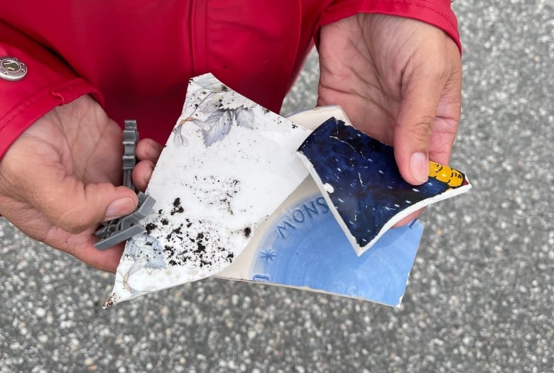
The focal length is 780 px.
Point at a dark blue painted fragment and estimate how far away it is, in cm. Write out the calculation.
Pixel: (362, 179)
Edge pixels: (314, 132), (400, 211)
Size in pixels = √((400 - 314)² + (211 - 132)²) = 117 px
Real size ≈ 6.9 cm
Distance from the camera = focal length · real size / size in pixels = 780 · 6.9 / 117 = 46.0 cm
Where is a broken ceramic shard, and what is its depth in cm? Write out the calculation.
Pixel: (210, 188)
Edge pixels: (112, 303), (263, 108)
Size in pixels = √((263 - 112)² + (303 - 108)²) = 247 px
Real size ≈ 15.1 cm
Distance from the camera = focal length · real size / size in pixels = 780 · 15.1 / 247 = 47.7 cm
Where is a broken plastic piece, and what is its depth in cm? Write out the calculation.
Pixel: (144, 200)
Edge pixels: (118, 242), (136, 120)
Size in pixels = √((136 - 118)² + (242 - 120)²) = 123 px
Real size ≈ 7.3 cm
Distance from the camera = focal length · real size / size in pixels = 780 · 7.3 / 123 = 46.3 cm
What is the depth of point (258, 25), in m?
0.46
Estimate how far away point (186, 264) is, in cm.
46.6
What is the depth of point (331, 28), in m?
0.54
